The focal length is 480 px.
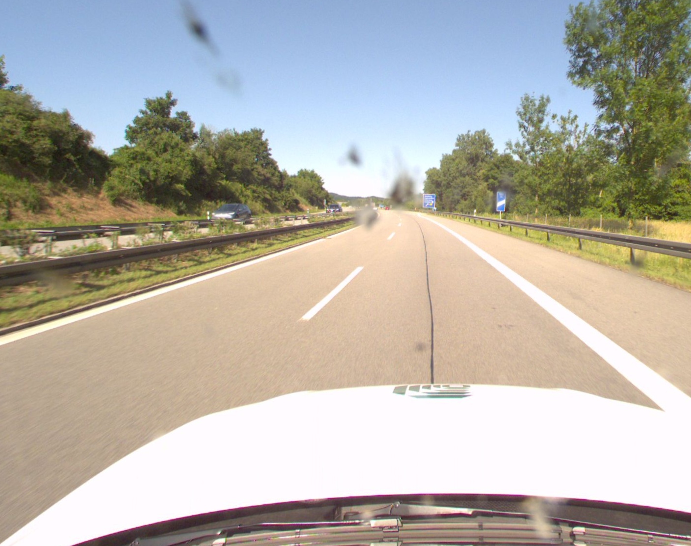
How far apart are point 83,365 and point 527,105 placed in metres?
45.1

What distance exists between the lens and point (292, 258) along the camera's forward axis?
15527mm

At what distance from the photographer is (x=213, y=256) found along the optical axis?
47.7 feet

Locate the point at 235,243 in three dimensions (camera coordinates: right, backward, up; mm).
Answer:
(-3579, -17148, 1089)

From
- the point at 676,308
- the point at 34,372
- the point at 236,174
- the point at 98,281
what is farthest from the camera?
the point at 236,174

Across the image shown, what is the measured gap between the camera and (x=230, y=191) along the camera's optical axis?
64.9 m

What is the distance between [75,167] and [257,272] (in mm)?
32650

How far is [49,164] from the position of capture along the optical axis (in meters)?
37.1

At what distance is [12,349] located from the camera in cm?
637

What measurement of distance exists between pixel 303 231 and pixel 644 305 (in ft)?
70.4

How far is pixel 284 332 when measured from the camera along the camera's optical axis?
630 centimetres

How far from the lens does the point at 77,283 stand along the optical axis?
9.54 meters

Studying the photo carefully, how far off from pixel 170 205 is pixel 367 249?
3545 centimetres

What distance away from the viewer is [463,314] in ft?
21.9

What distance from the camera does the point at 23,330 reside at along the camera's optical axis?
24.0 feet

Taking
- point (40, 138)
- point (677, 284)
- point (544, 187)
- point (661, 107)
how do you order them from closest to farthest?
point (677, 284) < point (661, 107) < point (40, 138) < point (544, 187)

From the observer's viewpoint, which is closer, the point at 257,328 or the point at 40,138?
the point at 257,328

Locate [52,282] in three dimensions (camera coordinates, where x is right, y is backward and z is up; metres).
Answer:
(-4.86, -9.21, -0.08)

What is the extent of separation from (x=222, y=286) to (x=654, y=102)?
78.7ft

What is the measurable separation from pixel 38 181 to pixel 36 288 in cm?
3148

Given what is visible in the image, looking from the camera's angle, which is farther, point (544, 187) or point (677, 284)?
point (544, 187)

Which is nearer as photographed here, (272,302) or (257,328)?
(257,328)

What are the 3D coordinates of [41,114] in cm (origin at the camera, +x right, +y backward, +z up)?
(-2150, -3740, 1156)
